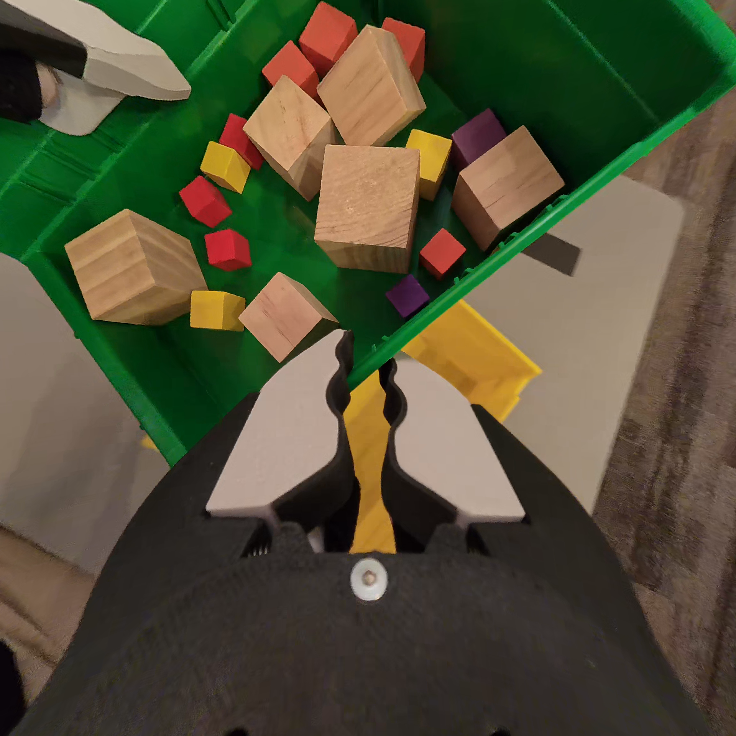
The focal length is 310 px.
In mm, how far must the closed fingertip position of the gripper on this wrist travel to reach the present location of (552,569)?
105

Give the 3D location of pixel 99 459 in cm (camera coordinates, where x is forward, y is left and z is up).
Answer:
(34.1, 29.6, -10.1)

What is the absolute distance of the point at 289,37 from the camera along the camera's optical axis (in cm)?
19.1

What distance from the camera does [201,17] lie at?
162 mm

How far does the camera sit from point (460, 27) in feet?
0.530

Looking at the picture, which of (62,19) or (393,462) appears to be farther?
(62,19)

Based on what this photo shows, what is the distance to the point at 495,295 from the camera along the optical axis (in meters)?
0.408

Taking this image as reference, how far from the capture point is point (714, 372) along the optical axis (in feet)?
3.775

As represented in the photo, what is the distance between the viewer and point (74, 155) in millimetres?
170

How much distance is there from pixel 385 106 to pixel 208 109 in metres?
0.118

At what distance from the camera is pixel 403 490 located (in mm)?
70

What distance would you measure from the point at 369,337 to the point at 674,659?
1.525 meters

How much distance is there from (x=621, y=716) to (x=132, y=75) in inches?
9.91

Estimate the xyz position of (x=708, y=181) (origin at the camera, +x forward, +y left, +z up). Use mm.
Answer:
(1322, -1457, 800)

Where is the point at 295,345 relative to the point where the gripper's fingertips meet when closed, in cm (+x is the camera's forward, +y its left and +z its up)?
(3.6, 4.3, 0.3)

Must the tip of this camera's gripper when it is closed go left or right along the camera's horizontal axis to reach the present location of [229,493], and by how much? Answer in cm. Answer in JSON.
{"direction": "left", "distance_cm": 3.0}

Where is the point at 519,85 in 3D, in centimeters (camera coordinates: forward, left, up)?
(15.7, -7.7, 14.4)

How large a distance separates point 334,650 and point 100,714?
0.092 ft

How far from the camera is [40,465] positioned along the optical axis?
33.6 centimetres

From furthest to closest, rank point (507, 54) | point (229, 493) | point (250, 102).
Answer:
point (250, 102), point (507, 54), point (229, 493)

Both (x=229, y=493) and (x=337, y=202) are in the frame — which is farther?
(x=337, y=202)

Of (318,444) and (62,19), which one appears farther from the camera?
(62,19)

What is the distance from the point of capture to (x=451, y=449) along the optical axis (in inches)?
3.03

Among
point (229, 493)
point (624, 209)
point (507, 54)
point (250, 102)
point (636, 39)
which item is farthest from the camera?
point (624, 209)

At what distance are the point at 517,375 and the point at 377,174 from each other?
0.750ft

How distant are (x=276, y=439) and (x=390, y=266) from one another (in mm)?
145

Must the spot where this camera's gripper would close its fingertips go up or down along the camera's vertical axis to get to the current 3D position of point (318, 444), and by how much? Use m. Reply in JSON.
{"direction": "down", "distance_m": 0.029}
